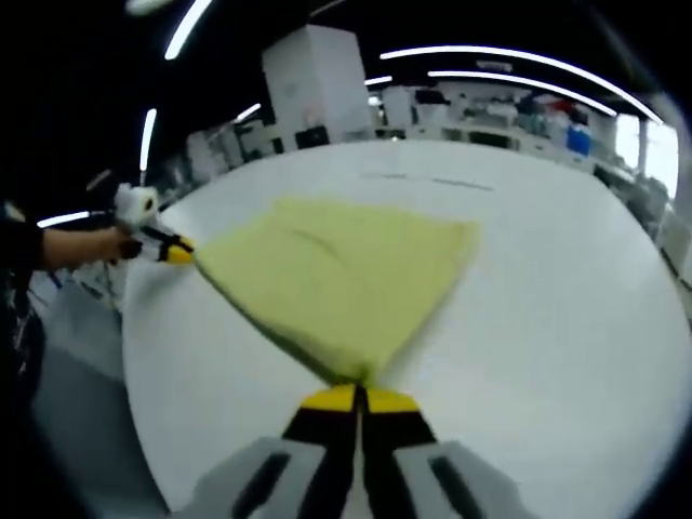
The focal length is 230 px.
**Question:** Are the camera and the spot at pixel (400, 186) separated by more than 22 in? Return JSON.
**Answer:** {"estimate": false}

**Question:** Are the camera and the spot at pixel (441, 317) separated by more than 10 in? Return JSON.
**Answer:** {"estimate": false}

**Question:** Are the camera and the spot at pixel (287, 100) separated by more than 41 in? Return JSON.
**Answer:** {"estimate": true}

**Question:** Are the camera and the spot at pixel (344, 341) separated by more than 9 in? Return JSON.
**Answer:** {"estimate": false}

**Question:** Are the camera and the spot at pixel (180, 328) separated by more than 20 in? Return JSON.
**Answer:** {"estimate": false}

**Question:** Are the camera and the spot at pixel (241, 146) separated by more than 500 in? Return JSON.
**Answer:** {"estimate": false}

